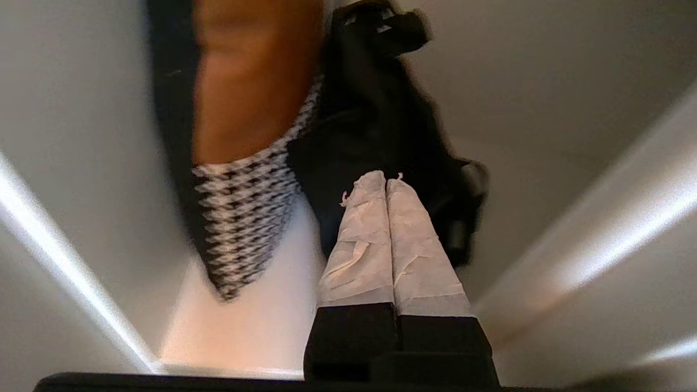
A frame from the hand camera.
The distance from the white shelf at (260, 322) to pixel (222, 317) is 47 millimetres.
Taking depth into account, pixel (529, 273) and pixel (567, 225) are 164 millimetres apart.
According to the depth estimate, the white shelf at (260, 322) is 431 millimetres from the camera.
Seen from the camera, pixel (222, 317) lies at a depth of 432 millimetres.
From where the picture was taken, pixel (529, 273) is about 536 millimetres away.
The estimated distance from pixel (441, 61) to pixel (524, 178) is 282 millimetres.
